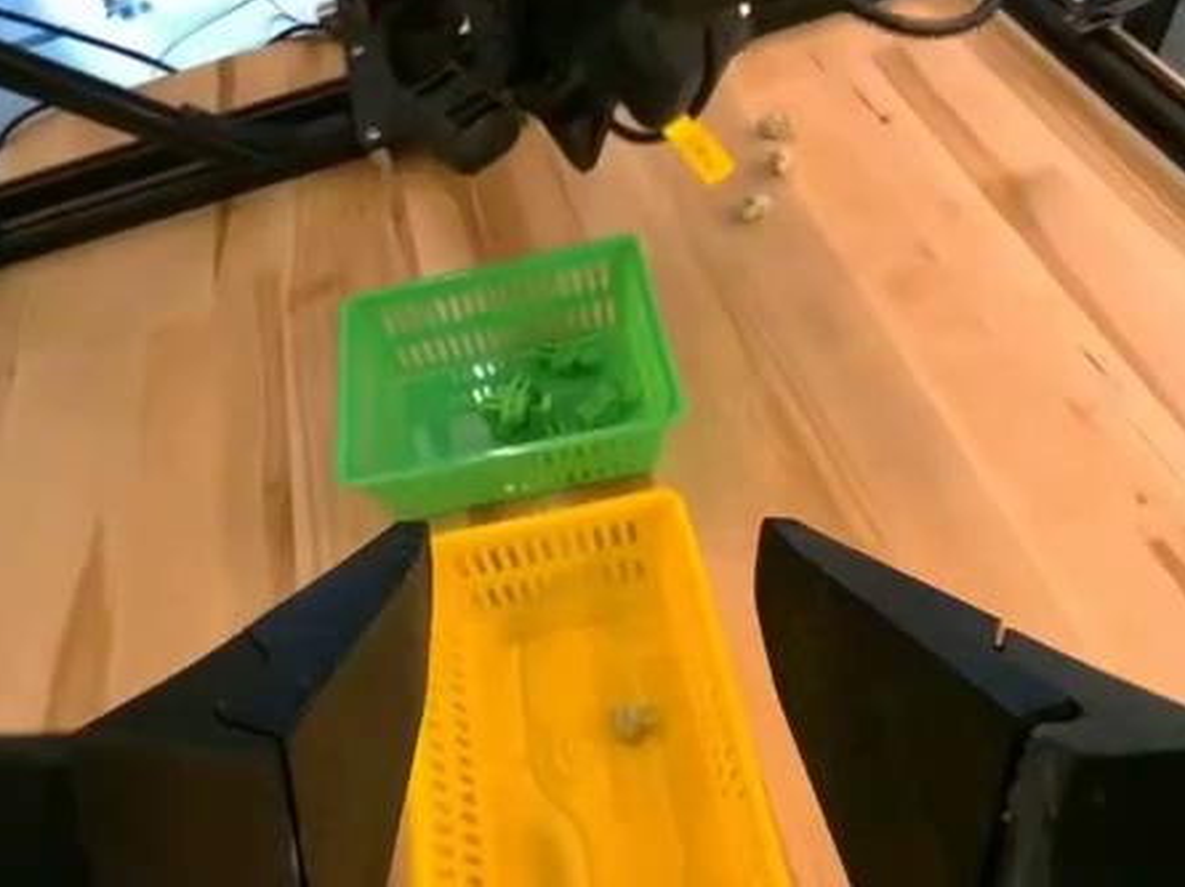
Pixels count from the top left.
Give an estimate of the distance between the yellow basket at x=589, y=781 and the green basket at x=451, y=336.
about 22.5 centimeters
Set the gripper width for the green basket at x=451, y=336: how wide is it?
about 15.2 centimeters
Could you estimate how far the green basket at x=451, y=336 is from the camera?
about 44.9 centimeters
